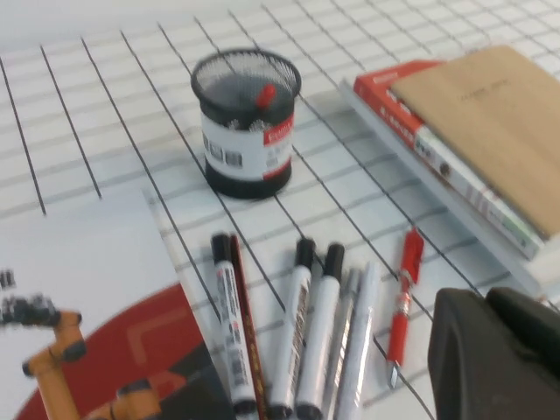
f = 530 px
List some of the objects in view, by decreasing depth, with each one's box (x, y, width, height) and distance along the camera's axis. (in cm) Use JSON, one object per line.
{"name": "red and white book", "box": [354, 60, 202, 200], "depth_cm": 51.5}
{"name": "black mesh pen holder", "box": [192, 49, 109, 151], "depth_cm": 49.1}
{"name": "brown notebook", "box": [391, 46, 169, 190], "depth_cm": 47.7}
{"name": "red pen", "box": [387, 228, 37, 160], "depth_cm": 44.0}
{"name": "gray pen", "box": [323, 270, 38, 150], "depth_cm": 40.3}
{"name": "white book", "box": [340, 78, 220, 220], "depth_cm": 38.8}
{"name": "brown pencil", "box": [231, 234, 38, 186], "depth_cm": 36.1}
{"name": "white pen", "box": [337, 262, 44, 158], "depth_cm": 34.3}
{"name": "white marker with black cap", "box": [270, 238, 45, 181], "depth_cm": 34.2}
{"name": "white marker with black cap", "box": [211, 234, 45, 182], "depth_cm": 34.1}
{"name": "white marker with black cap", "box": [296, 243, 49, 177], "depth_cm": 33.8}

